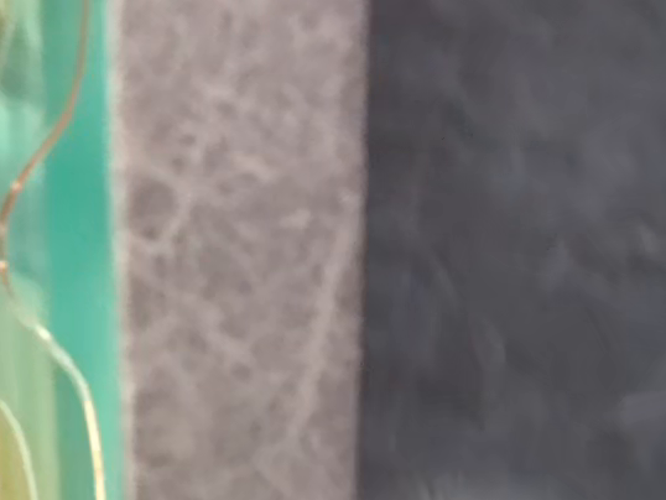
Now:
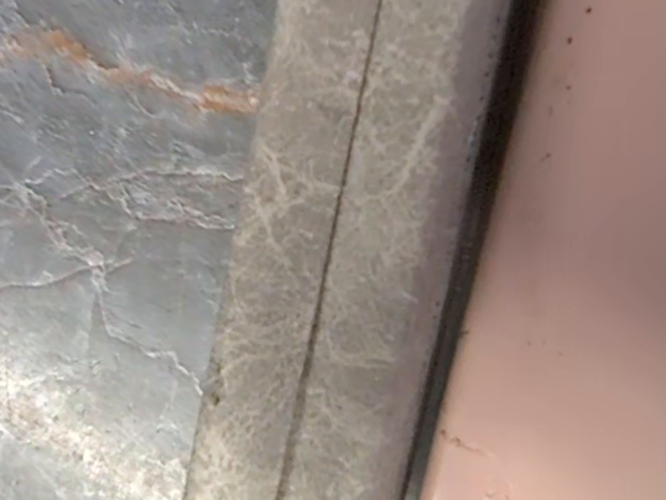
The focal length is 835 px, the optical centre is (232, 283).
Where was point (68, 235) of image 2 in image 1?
out of view
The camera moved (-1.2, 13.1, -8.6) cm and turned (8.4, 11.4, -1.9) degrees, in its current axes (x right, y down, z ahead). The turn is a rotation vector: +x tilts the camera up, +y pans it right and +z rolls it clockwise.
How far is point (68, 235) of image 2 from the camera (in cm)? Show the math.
Match in image 1: out of view, so can't triangulate
Estimated depth ≈ 21.7 cm
